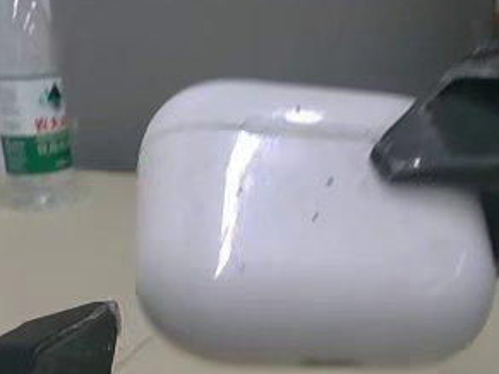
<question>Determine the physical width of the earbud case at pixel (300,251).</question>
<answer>The real-world width of the earbud case at pixel (300,251) is close to 4.9 cm.</answer>
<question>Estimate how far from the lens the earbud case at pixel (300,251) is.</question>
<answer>The earbud case at pixel (300,251) lies at roughly 9.2 cm from the camera.</answer>
